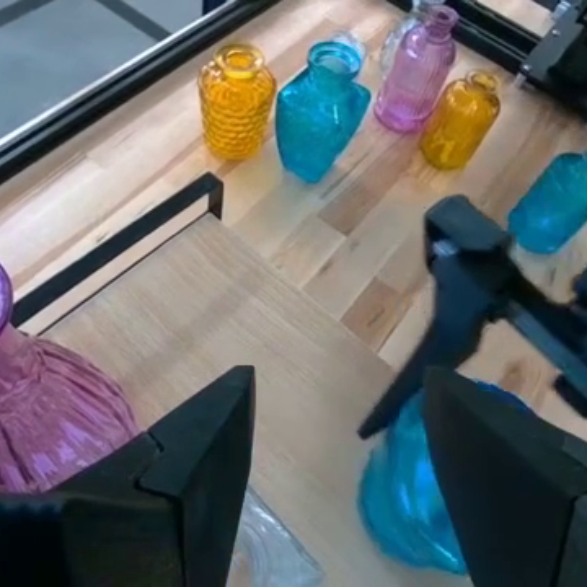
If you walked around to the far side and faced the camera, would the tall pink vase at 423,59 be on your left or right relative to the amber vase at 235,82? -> left
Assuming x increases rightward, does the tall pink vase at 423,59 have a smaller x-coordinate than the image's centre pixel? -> no
